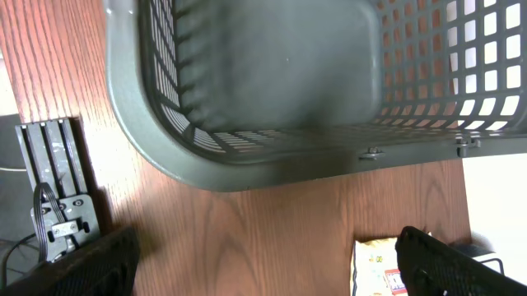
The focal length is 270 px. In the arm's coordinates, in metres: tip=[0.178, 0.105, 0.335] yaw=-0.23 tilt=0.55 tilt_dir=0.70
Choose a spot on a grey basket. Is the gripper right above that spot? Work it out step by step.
Grey basket: at (436, 107)
Spot straight below the gripper: (219, 197)
Error right in the image ~ 0.342 m
Error up in the image ~ 0.091 m
Image right, in the arm's axes = (cos(yaw), sin(yaw)) = (cos(-0.23), sin(-0.23)) = (0.974, -0.228)
Image up, in the arm's axes = (-sin(yaw), cos(yaw)) = (0.228, 0.974)
Move = error right * image right + error up * image up = 0.342 * (0.974, -0.228) + 0.091 * (0.228, 0.974) = (0.354, 0.011) m
Goal = tip + move = (0.178, 0.105) + (0.354, 0.011) = (0.532, 0.116) m
Distance to move = sqrt(0.354**2 + 0.011**2) = 0.354 m
Lined up (within 0.02 m)? 0.354 >= 0.02, so no
